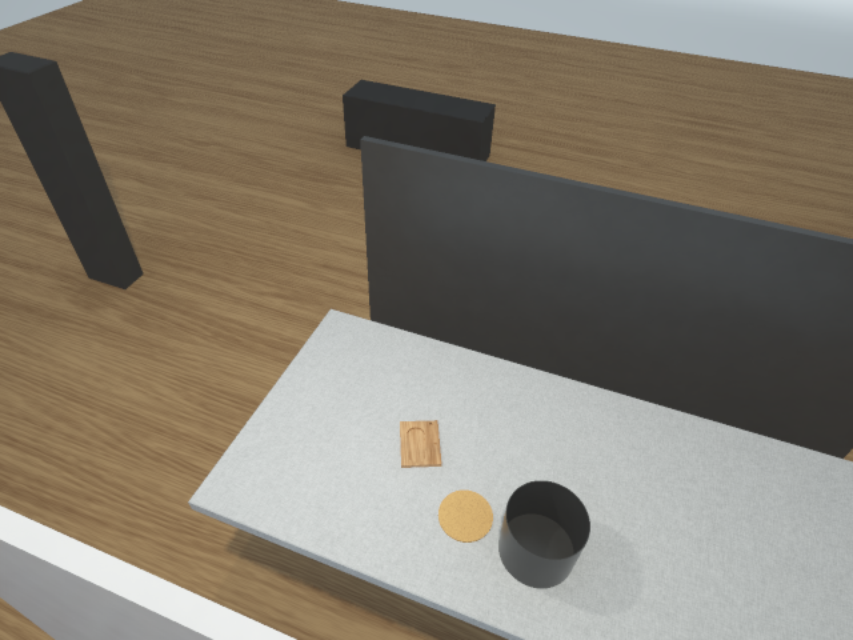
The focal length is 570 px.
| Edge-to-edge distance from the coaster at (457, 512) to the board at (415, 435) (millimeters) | 59 millimeters |
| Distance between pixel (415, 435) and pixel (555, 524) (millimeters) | 310 millimeters |
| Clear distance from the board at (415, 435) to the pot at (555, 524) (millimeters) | 160 millimeters |
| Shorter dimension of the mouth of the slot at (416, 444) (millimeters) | 35 millimeters |
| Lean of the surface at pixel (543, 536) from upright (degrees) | 90 degrees |
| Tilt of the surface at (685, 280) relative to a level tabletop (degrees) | 90 degrees |
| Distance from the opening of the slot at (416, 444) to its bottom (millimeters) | 7 millimeters |
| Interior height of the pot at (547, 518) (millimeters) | 111 millimeters |
